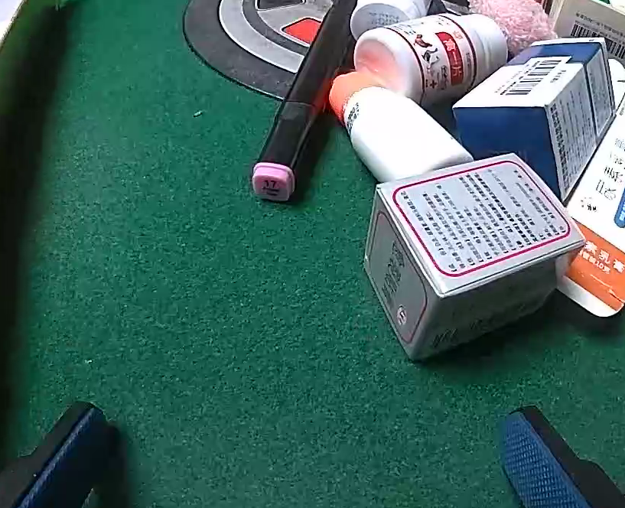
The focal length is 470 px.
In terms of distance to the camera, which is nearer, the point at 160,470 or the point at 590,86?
the point at 160,470

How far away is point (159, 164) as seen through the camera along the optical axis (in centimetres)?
17.5

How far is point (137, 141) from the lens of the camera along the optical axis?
7.24 inches

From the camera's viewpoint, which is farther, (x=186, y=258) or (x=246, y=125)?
(x=246, y=125)

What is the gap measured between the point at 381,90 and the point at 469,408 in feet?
0.371

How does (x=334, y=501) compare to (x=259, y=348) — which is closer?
(x=334, y=501)

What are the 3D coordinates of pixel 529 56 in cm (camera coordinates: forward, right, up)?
(17.1, 9.1, 8.4)

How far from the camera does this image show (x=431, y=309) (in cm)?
10.6

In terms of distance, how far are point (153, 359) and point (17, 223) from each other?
8.6 centimetres

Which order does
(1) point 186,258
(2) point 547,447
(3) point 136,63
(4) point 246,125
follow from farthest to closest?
(3) point 136,63
(4) point 246,125
(1) point 186,258
(2) point 547,447

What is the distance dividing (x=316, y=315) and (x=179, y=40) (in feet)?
0.605

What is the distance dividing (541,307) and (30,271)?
0.568ft

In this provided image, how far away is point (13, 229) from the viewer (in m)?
0.154

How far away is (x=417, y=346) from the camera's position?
0.394 feet

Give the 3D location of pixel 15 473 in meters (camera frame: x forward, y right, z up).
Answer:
(0.074, -0.060, -0.043)

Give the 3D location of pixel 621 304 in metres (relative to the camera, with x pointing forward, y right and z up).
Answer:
(0.122, 0.095, -0.014)

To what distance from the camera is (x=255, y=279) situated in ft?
0.474

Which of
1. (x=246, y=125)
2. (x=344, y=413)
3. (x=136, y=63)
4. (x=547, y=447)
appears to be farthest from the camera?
(x=136, y=63)

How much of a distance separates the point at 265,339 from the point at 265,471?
1.50 inches

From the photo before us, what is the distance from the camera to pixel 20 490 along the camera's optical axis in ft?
0.227

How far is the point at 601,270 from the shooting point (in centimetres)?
12.8

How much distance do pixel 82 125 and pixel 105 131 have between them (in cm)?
1.5

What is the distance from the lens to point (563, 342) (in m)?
0.133
